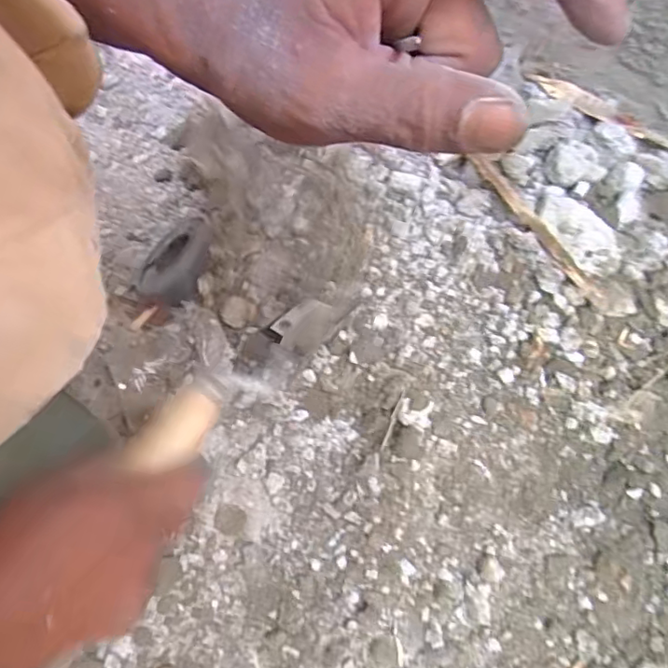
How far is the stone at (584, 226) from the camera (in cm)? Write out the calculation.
Endpoints: (539, 196), (618, 268)
Real size: about 9.9 cm
Size in pixels = sqrt((618 - 539)^2 + (268 - 196)^2) = 107 px
Focal length: about 580 px
Depth = focal length * real size / size in pixels = 580 * 9.9 / 107 = 53.7 cm
